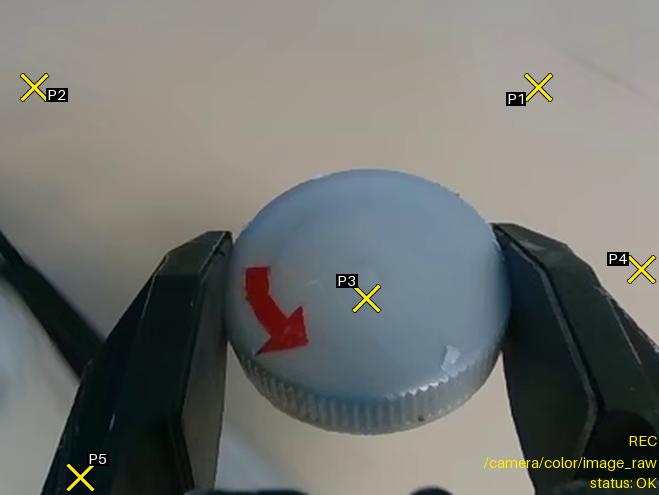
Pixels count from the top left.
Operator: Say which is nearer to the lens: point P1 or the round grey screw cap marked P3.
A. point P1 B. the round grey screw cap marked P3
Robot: B
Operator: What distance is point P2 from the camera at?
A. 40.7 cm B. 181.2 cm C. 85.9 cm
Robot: A
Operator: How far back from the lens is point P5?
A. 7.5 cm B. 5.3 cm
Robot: A
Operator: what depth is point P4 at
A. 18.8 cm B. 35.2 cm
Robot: B
